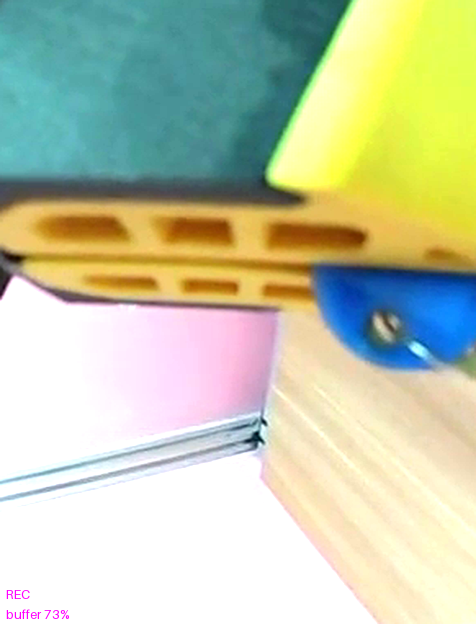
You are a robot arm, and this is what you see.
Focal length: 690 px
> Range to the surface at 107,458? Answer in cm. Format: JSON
{"answer_cm": 83.5}
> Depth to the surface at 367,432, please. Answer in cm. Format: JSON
{"answer_cm": 63.9}
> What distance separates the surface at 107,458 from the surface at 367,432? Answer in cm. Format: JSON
{"answer_cm": 35.2}
